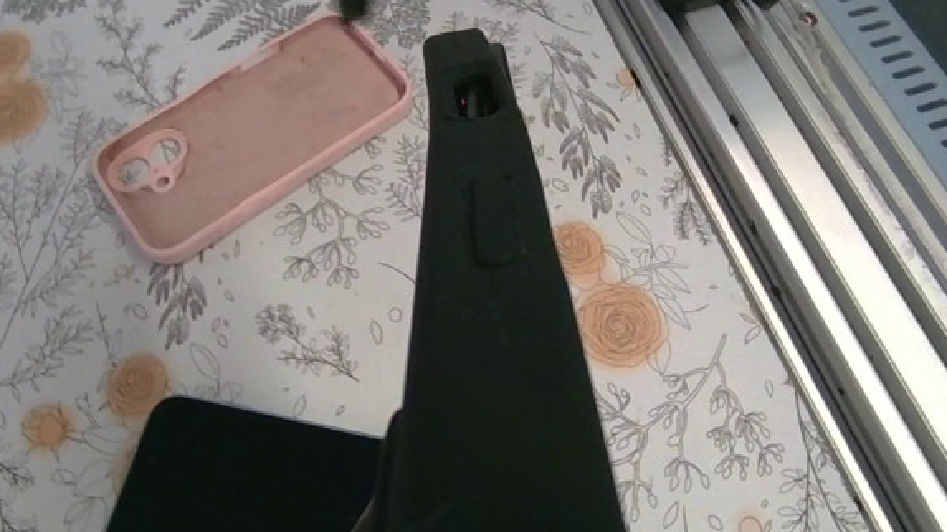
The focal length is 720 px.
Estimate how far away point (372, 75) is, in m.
0.37
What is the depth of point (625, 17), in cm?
39.2
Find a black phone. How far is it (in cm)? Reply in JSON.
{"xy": [248, 483], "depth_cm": 28.3}
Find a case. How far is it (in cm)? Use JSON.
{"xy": [223, 152], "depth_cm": 35.5}
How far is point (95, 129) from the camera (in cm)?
36.5
